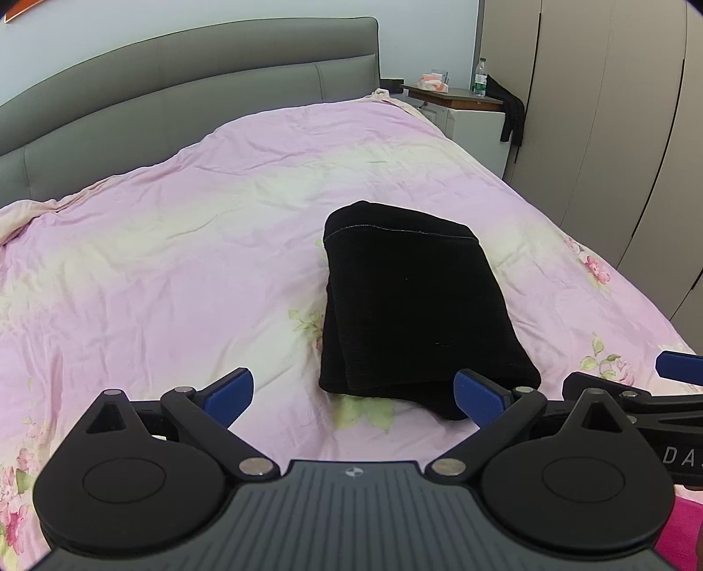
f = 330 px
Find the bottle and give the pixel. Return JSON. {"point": [480, 77]}
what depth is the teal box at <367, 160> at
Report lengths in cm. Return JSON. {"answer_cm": null}
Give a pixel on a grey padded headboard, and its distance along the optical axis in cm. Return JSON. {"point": [175, 88], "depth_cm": 86.8}
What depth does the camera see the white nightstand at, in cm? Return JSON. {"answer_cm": 136.1}
